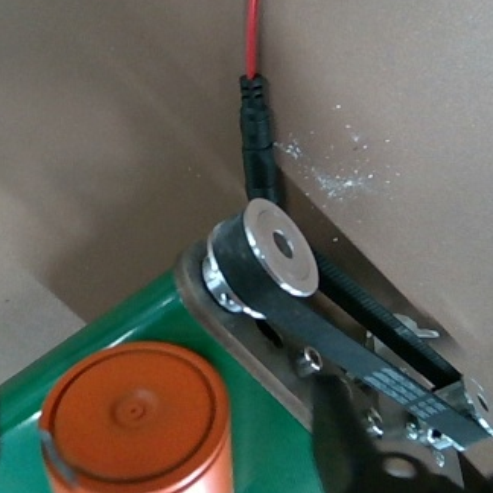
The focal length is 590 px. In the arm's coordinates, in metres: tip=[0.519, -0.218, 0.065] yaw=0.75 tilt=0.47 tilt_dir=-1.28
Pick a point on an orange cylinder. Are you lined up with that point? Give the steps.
Orange cylinder: pixel (140, 429)
Where the gripper would land: (156, 395)
Offset right in the picture ≈ -0.001 m
Offset up in the picture ≈ 0.002 m
Picture right, in the arm's axes = (cos(yaw), sin(yaw)) = (cos(0.75), sin(0.75)) = (0.732, 0.682)
Picture up, in the arm's axes = (-sin(yaw), cos(yaw)) = (-0.682, 0.732)
Move = offset right · picture right + offset up · picture up = -0.001 · (0.732, 0.682) + 0.002 · (-0.682, 0.732) = (-0.002, 0.001) m
Goal = tip + move = (0.519, -0.218) + (-0.002, 0.001) = (0.517, -0.217) m
Length of the move = √((-0.002)² + 0.001²) = 0.002 m
Lined up (within 0.02 m)? 0.002 < 0.02, so yes
